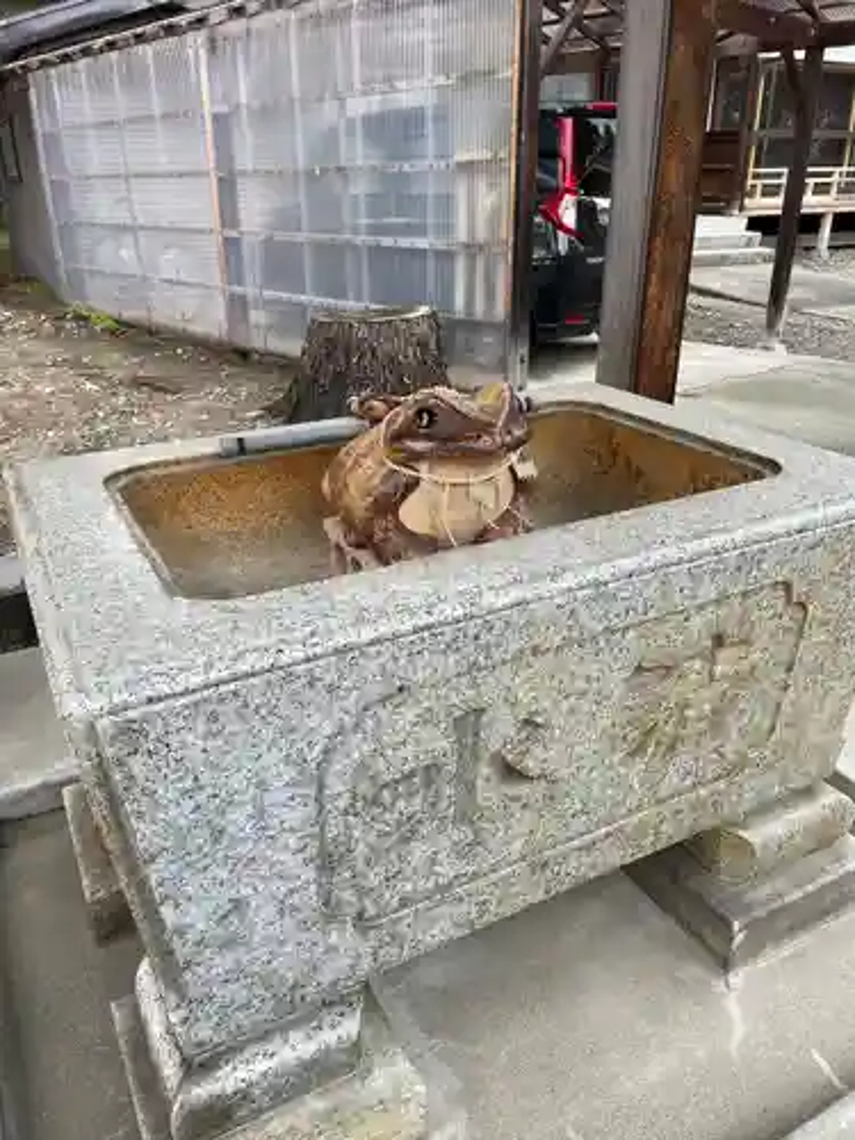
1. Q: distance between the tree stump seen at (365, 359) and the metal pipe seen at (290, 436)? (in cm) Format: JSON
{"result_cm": 133}
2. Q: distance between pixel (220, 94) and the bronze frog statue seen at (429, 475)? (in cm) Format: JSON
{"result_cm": 338}
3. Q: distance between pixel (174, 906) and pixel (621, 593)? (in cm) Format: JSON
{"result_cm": 64}
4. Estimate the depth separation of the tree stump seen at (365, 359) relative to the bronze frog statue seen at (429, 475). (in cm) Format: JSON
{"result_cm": 154}
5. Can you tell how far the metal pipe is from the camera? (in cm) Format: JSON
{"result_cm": 192}
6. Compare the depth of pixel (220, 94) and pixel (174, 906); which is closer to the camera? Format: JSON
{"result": "pixel (174, 906)"}
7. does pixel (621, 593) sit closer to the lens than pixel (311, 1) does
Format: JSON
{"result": true}
